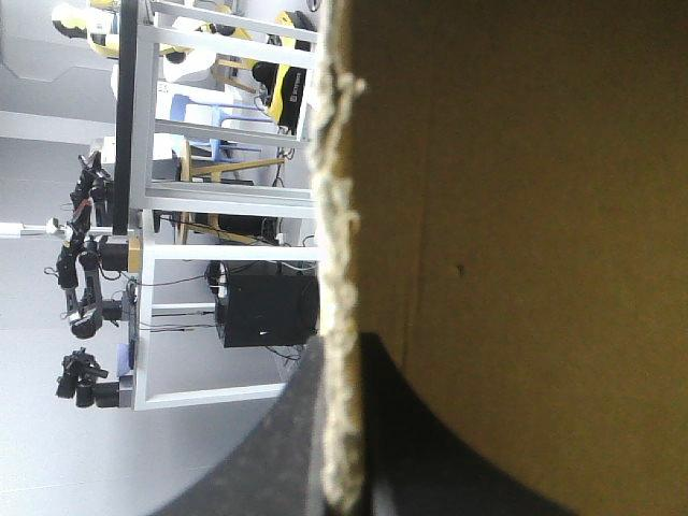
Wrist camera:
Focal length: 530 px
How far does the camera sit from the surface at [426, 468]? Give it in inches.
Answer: 2.7in
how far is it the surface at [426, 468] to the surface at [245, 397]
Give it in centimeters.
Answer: 254.0cm
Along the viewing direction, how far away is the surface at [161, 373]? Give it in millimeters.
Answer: 2991mm
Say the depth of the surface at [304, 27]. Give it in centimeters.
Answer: 344.5cm
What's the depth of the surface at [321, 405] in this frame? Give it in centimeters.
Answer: 8.5cm
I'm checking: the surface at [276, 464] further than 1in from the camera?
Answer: yep
